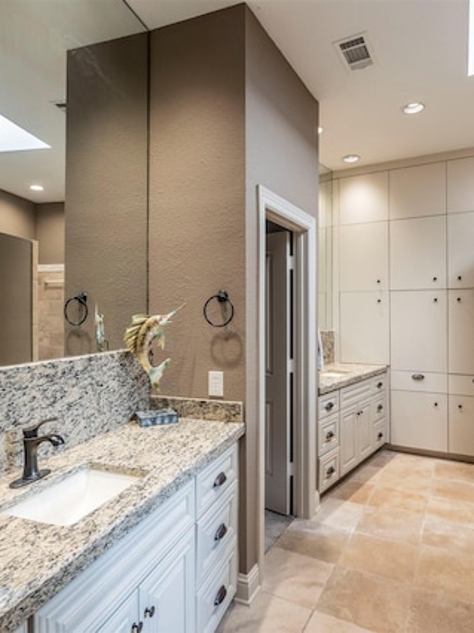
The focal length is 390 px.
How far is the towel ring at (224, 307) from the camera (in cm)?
196.9
